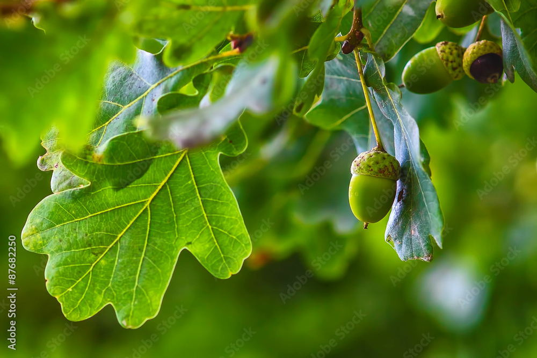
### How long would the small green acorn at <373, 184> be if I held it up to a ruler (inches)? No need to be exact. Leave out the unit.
1

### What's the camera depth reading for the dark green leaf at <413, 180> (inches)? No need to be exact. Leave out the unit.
9

